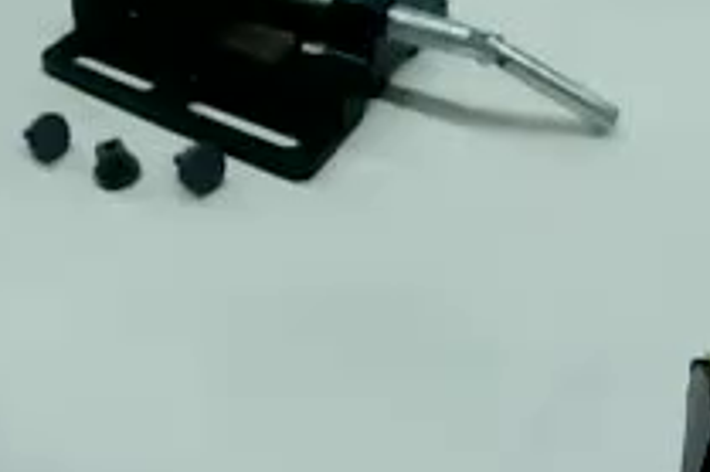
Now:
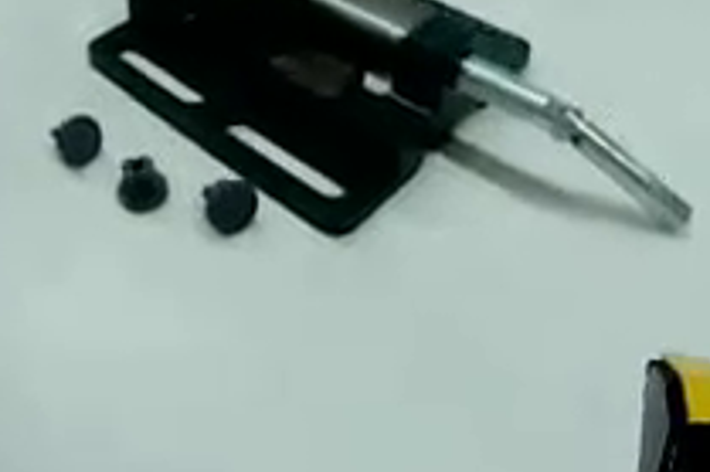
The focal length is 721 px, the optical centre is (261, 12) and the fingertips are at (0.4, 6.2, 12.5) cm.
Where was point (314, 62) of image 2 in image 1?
[254, 34]
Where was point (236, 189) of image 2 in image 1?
[203, 154]
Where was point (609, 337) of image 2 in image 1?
[564, 231]
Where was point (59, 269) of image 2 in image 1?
[48, 251]
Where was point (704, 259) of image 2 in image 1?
[640, 155]
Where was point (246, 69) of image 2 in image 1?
[193, 52]
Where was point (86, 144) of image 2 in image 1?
[56, 139]
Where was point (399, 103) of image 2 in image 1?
[337, 57]
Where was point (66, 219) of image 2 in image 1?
[43, 208]
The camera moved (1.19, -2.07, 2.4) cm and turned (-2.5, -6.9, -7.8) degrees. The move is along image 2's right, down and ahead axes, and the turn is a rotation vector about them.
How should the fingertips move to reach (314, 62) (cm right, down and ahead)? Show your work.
In image 1: (254, 34)
Lens distortion: small
With the camera's turn undone = (254, 34) rotated by (2.5, 6.9, 7.8) degrees = (340, 7)
Parallax in y = 7 - 62 = -55 px
Pixels from centre = 7 - 12 = -5 px
Depth = (focal length · move down - pixels from centre · move ahead) / parallax = (721 · (-2.07) - (-5) · 2.4) / (-55) = (-1492.47 - (-12)) / (-55) = -1480.47 / (-55) = 26.9 cm
Right of the camera = (x - centre x) · depth / focal length = (314 - 261) · 26.9 / 721 = 2.0 cm
Down from the camera = (y - centre y) · depth / focal length = (62 - 12) · 26.9 / 721 = 1.9 cm
Offset = (right, down, depth) - fingertips = (2.0, 1.9, 26.9) - (0.4, 6.2, 12.5) = (1.6, -4.3, 14.4) cm
Between the fingers? no
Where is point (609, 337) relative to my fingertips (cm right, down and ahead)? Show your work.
In image 1: (564, 231)
Lens distortion: too large to triangulate
Estimated depth ≈ 18.6 cm
Right of the camera ≈ 10.7 cm
Down from the camera ≈ 9.9 cm
Offset = (right, down, depth) - fingertips = (10.7, 9.9, 18.6) - (0.4, 6.2, 12.5) = (10.3, 3.7, 6.1) cm
Between the fingers? no
